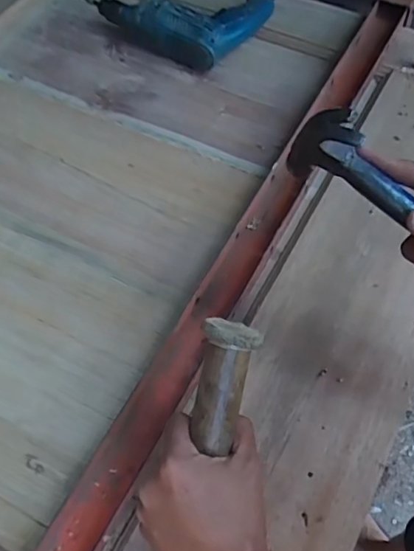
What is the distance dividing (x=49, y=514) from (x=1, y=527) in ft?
0.16

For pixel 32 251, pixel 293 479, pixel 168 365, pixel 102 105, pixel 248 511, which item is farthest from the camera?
pixel 102 105

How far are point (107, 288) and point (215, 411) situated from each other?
288mm

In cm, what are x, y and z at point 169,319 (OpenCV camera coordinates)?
(-4.3, 5.1, 59.2)

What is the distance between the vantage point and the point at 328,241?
0.63 m

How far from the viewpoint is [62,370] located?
568mm

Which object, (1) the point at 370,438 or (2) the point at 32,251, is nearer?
(1) the point at 370,438

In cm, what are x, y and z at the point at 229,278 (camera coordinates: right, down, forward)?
(2.7, 0.4, 61.0)

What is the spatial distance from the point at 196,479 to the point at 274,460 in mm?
175

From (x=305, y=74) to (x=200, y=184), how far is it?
262 millimetres

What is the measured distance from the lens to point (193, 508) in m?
0.35

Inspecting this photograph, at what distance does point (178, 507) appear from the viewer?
0.35 m

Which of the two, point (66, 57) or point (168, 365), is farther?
point (66, 57)

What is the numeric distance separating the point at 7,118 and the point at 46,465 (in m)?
0.51

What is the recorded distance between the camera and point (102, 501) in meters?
0.49

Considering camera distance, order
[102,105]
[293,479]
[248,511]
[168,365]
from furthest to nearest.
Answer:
[102,105]
[168,365]
[293,479]
[248,511]

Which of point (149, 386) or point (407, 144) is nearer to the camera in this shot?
point (149, 386)

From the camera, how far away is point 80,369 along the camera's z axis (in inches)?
22.35

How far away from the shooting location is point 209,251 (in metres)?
0.64

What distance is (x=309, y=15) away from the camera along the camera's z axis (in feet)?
2.73

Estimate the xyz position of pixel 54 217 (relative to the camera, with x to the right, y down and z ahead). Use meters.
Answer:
(-0.196, -0.074, 0.672)

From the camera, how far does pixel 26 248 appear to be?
0.65 m

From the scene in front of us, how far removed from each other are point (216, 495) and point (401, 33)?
743mm
